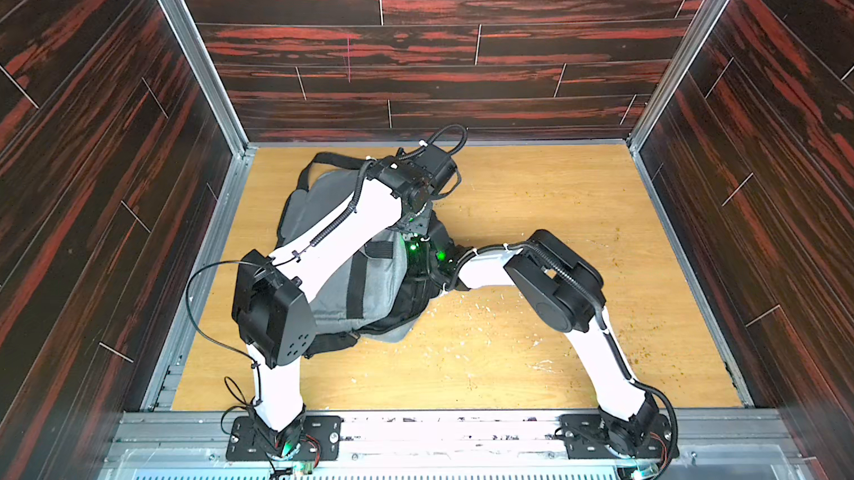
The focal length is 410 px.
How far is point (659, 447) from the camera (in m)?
0.73
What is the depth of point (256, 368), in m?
0.54
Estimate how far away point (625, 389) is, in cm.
62.9
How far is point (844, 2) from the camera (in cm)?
63.9
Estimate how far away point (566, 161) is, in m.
1.19
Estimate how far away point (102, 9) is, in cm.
71.2
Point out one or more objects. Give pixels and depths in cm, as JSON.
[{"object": "aluminium front rail", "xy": [454, 448], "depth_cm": 73.9}]
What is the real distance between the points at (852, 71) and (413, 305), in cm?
84.1
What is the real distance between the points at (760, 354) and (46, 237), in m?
1.28
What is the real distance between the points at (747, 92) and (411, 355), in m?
0.87
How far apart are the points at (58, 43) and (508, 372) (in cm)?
96.8
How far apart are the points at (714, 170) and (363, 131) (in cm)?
88.2
